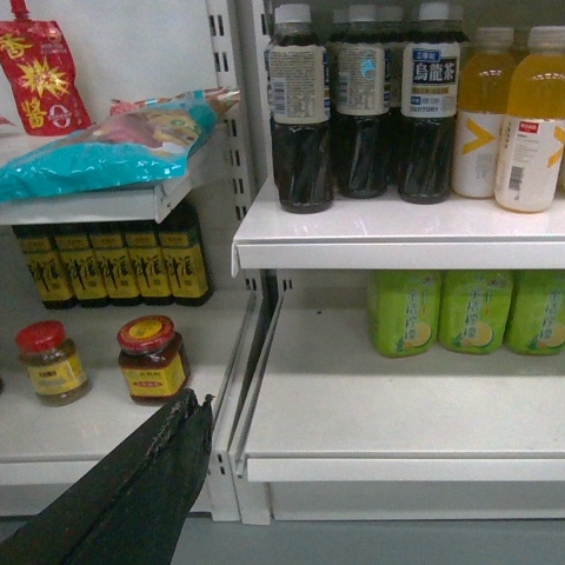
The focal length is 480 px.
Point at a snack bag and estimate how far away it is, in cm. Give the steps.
Location: (31, 47)
Endpoints: (10, 79), (71, 55)
Span in pixels = √((71 - 10)² + (79 - 55)²) = 66 px
Real span ≈ 9.2 cm
Depth = focal length × real span / span in pixels = 480 × 9.2 / 66 = 66.9 cm
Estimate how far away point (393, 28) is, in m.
0.535
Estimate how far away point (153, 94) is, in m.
0.748
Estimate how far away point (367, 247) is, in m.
0.490
